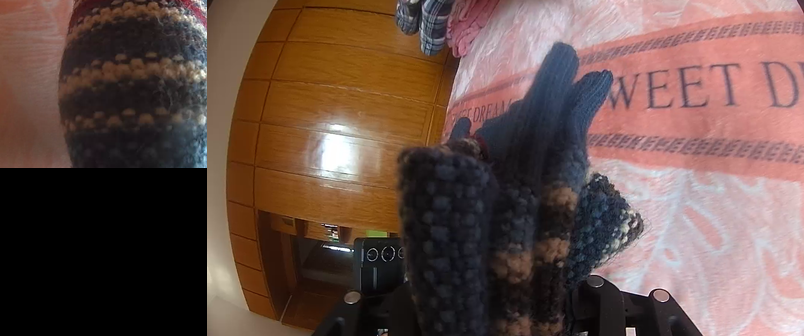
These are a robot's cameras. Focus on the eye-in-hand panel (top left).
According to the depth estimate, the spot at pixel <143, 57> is 58 mm from the camera.
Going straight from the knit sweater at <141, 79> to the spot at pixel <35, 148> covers 201 mm.
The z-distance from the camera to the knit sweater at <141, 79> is 57 mm.
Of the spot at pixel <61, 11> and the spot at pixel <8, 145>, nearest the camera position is the spot at pixel <8, 145>.
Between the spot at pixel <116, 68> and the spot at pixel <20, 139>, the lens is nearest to the spot at pixel <116, 68>.
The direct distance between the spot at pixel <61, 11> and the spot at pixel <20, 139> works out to 166 mm.
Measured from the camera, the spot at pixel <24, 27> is 209 mm away.
